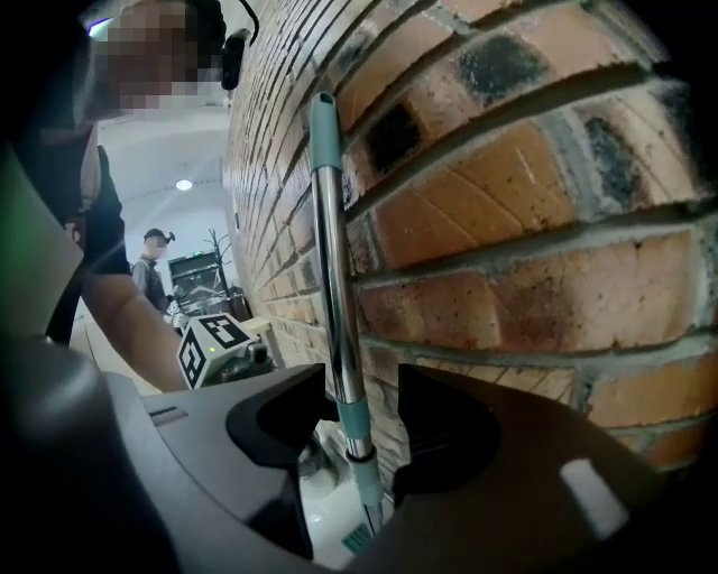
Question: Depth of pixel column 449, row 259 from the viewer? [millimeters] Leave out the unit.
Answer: 91

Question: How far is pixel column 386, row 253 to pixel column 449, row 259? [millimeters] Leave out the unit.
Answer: 48

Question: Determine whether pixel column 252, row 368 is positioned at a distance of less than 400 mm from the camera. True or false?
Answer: True.

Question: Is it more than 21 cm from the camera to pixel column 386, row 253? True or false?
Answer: False.

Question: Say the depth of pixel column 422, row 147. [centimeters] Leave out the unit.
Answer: 8.0

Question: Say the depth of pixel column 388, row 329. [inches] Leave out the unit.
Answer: 5.8

